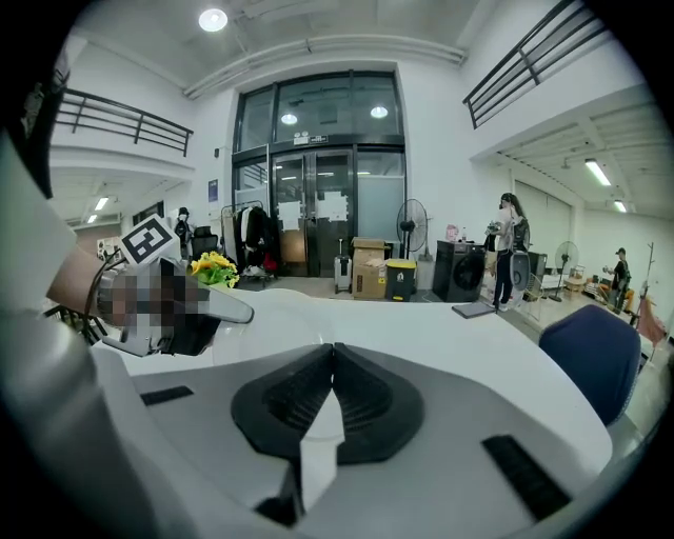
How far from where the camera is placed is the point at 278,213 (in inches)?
117.89

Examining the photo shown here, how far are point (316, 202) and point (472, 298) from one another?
307.1 centimetres

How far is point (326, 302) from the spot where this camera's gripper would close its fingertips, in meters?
0.46

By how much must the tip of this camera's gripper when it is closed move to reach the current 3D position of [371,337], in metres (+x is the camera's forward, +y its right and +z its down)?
(0.261, 0.091, 0.122)

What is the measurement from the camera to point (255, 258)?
2.96 m

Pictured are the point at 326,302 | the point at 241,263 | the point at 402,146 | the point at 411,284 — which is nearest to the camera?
the point at 326,302

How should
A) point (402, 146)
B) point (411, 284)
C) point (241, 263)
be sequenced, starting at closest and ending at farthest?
1. point (411, 284)
2. point (402, 146)
3. point (241, 263)

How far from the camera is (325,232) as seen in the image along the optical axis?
2981 millimetres

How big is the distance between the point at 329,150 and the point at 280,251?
7.230 ft

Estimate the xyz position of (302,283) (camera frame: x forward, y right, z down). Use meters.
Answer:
(2.902, -0.640, 0.321)

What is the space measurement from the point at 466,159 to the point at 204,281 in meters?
3.71

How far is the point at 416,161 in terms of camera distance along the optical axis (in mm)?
2215

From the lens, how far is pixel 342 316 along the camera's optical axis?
46.9 cm

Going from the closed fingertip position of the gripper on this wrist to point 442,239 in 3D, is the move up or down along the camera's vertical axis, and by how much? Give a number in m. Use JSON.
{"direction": "up", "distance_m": 0.513}

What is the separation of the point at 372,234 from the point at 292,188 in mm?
1772

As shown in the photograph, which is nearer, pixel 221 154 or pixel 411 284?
pixel 411 284

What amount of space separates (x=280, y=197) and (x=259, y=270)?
1.49 m

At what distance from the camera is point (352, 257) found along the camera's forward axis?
283.3 centimetres

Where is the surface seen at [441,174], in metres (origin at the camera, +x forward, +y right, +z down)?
(2.183, 1.768, -1.563)

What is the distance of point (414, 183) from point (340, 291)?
215.1 centimetres

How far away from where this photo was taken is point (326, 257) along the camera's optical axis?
3107 millimetres

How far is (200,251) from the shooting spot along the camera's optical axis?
2.01 metres

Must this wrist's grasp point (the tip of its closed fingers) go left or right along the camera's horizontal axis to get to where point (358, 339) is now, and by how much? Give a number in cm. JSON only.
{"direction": "right", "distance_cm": 5.8}

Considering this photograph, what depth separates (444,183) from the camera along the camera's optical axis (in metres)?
2.21

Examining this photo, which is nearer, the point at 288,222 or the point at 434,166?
the point at 434,166

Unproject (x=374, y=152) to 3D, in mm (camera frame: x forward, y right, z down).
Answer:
(2566, 696, -2146)
